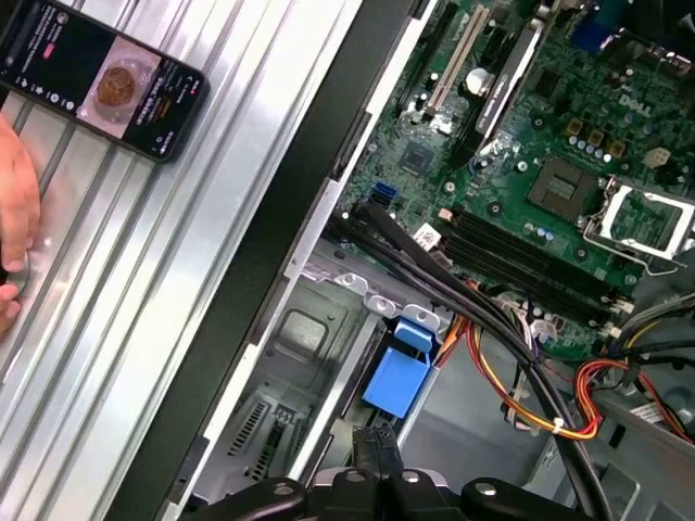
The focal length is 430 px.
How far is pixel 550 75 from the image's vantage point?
0.325m

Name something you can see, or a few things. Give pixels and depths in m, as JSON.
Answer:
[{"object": "phone", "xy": [103, 91], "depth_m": 0.333}]

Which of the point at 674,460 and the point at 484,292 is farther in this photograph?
the point at 484,292

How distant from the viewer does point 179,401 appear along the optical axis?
0.173m

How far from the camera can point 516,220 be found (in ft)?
1.077

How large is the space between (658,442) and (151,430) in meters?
0.272

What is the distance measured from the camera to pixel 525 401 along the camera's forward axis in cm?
33.0

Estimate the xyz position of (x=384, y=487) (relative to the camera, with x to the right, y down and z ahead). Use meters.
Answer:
(0.010, 0.059, 0.113)

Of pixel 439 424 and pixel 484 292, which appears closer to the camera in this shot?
pixel 484 292

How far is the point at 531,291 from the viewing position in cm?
32.3

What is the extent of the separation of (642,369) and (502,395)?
0.541ft

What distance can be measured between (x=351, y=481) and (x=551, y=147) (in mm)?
307

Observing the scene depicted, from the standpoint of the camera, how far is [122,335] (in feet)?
1.138

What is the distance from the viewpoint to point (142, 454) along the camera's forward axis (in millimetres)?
173

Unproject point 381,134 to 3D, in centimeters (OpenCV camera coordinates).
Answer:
(2.6, -10.0, 32.7)

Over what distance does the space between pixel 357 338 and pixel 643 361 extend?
0.272 metres

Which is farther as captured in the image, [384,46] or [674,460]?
[674,460]

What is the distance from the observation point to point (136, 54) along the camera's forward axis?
0.333 meters
